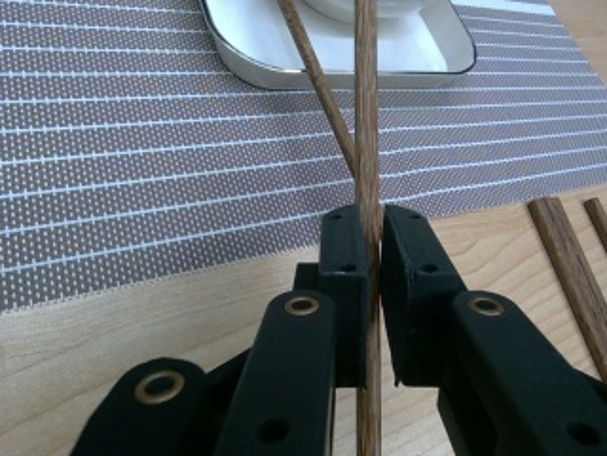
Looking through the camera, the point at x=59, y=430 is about 11.7 cm away.
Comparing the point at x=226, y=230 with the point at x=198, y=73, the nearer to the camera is the point at x=226, y=230.
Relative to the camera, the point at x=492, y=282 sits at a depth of 18.4 cm.
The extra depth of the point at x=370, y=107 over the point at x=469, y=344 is 4.7 cm.
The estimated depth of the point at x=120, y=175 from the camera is 15.3 cm.
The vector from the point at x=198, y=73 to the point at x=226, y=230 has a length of 7.6 cm.
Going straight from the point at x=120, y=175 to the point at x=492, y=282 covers 16.2 cm.
